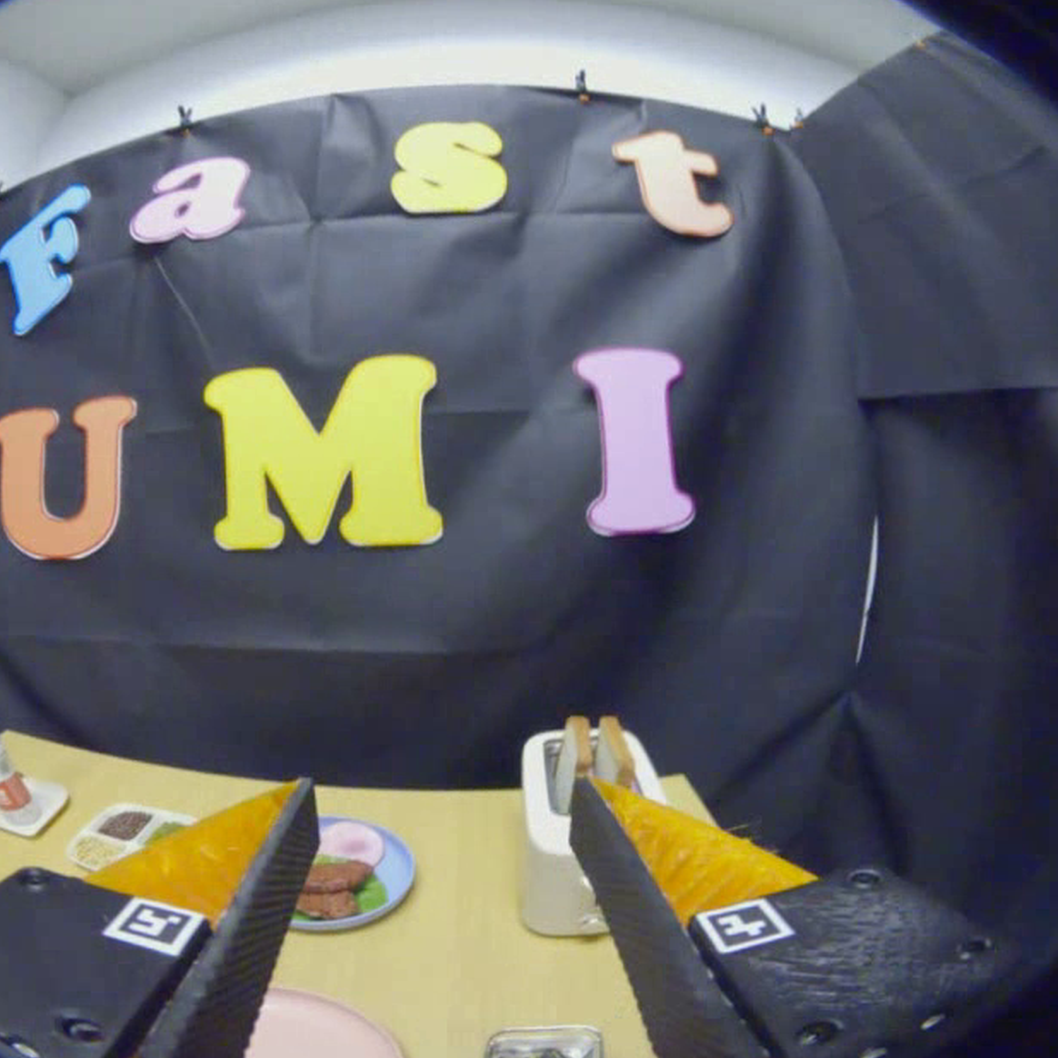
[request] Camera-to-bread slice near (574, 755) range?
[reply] 17.6 inches
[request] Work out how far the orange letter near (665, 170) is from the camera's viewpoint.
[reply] 28.0 inches
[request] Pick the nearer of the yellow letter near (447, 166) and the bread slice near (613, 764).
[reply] The bread slice
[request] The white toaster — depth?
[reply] 13.9 inches
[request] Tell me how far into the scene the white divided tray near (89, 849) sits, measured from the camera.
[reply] 16.6 inches
